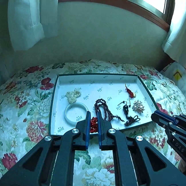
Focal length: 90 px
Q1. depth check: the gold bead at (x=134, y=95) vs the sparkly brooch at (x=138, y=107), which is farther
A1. the gold bead

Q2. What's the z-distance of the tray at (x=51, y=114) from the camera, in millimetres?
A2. approx. 203 millimetres

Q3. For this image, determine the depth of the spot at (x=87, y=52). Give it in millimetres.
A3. approx. 486 millimetres

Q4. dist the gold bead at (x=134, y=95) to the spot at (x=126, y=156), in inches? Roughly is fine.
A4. approx. 12 inches

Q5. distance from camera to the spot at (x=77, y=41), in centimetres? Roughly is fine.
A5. approx. 42 centimetres

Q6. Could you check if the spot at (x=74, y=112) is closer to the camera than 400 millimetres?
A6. yes

